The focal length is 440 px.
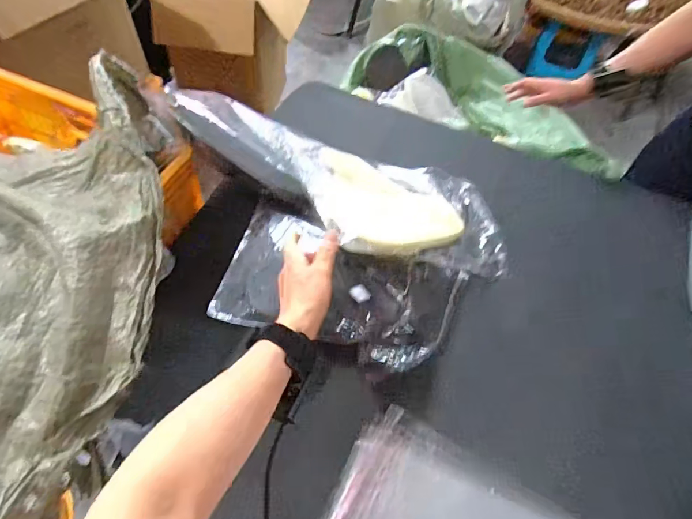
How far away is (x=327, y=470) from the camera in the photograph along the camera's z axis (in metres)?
0.54

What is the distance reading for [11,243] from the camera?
1.681ft

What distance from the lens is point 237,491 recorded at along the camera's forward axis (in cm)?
49.4

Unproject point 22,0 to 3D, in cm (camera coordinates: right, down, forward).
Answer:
(-77.8, -62.3, 105.6)

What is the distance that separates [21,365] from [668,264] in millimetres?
987

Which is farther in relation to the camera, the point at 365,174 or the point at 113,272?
the point at 365,174

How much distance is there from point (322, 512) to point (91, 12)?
4.446 feet

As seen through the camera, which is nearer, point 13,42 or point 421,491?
point 421,491

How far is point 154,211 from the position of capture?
536 millimetres

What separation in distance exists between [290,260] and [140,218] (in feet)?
0.67

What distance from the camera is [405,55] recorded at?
1.23 meters

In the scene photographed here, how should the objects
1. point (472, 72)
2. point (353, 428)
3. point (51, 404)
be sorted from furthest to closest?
point (472, 72) → point (353, 428) → point (51, 404)

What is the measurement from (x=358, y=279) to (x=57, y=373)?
14.60 inches

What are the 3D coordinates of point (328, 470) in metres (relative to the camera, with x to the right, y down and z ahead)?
(-0.021, 0.261, 0.541)

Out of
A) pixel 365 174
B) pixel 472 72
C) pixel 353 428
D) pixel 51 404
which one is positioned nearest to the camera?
pixel 51 404

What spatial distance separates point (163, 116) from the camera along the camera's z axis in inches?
25.77

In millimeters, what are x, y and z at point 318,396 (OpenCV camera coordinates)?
(-35, 176, 564)

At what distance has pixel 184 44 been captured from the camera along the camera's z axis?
164.4 centimetres

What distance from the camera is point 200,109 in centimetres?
65.4

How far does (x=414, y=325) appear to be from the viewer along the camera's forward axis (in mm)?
612

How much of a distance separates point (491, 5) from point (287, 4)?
0.97 m

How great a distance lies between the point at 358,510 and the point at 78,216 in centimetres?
46.8

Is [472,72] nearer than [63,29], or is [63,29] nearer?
[63,29]
